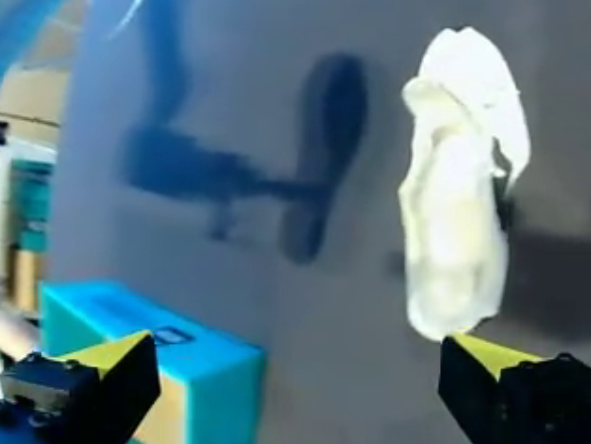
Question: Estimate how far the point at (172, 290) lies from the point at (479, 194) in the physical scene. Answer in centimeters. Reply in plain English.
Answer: They're about 46.9 cm apart.

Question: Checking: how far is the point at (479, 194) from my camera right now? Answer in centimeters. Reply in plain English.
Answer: Estimated at 27.9 cm.

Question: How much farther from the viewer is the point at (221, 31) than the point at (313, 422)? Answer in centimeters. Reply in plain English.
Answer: Depth difference is 9.2 cm.

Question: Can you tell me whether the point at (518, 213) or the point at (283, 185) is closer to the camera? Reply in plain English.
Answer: Pretty sure it's the point at (518, 213).

